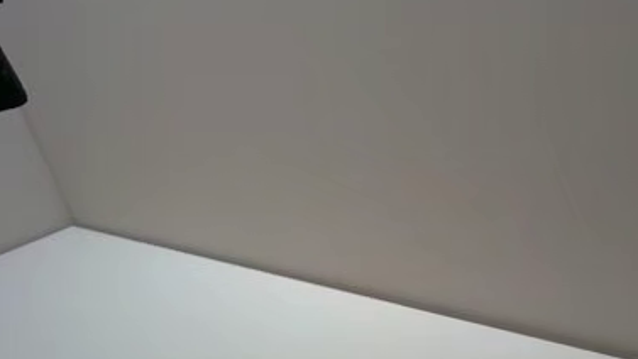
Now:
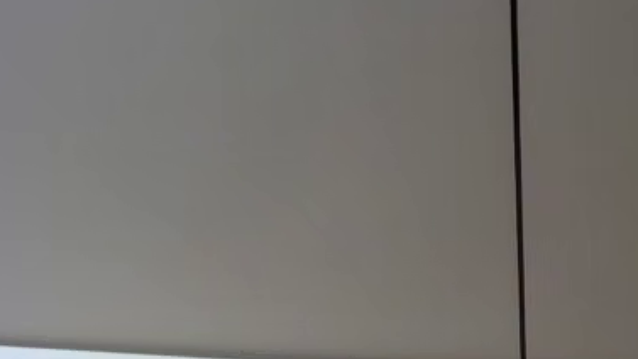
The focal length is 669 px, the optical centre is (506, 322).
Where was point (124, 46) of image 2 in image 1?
[507, 5]
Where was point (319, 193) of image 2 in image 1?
out of view
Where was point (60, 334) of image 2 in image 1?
[398, 289]
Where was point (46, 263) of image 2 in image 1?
[397, 221]
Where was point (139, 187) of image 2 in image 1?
[496, 154]
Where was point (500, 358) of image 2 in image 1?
out of view
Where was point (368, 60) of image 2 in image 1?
out of view
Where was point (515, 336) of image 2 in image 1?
out of view
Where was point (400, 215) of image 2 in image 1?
out of view
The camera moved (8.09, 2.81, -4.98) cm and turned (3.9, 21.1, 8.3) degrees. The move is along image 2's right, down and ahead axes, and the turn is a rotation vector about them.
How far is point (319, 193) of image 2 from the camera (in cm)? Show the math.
In image 1: out of view, so can't triangulate
Depth by eye ≈ 48.1 cm
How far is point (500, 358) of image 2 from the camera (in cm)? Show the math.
In image 1: out of view, so can't triangulate
Depth by eye ≈ 52.4 cm
